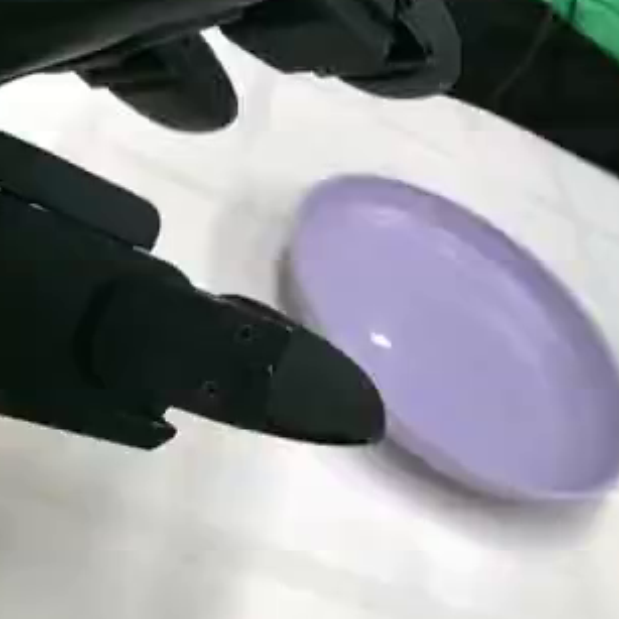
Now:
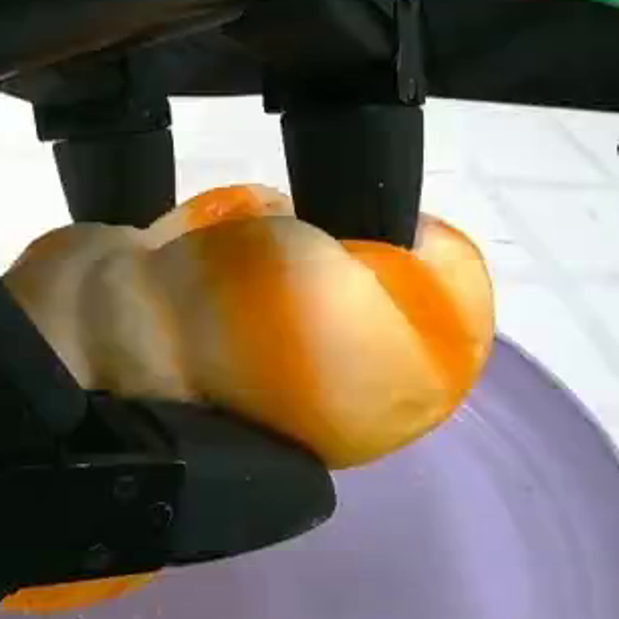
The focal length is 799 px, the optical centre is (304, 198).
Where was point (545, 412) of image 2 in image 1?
[591, 354]
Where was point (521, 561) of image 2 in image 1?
[557, 417]
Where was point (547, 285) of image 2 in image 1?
[597, 297]
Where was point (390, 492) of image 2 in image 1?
[497, 359]
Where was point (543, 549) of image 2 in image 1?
[570, 416]
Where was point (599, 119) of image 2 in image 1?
out of view
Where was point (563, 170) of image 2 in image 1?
out of view
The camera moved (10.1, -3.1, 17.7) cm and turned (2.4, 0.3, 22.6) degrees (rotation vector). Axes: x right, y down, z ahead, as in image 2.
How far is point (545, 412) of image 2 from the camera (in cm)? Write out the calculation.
Match in image 1: (591, 354)
Lens distortion: small
With the camera's turn undone = (591, 354) rotated by (-2.4, -0.3, -22.6) degrees = (633, 265)
Shift in y = 265 - 412 = -147 px
Pixels from centre = 265 - 198 = 67 px
Depth = (focal length * move down - pixels from centre * move ahead) / shift = (799 * (-3.1) - 67 * 17.7) / (-147) = (-2476.9 - 1185.9) / (-147) = -3662.8 / (-147) = 24.9 cm
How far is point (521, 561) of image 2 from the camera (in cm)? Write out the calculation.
Match in image 1: (557, 417)
Lens distortion: small
With the camera's turn undone = (557, 417) rotated by (-2.4, -0.3, -22.6) degrees = (627, 337)
Shift in y = 337 - 561 = -224 px
Pixels from centre = 337 - 198 = 139 px
Depth = (focal length * move down - pixels from centre * move ahead) / shift = (799 * (-3.1) - 139 * 17.7) / (-224) = (-2476.9 - 2460.3) / (-224) = -4937.2 / (-224) = 22.0 cm
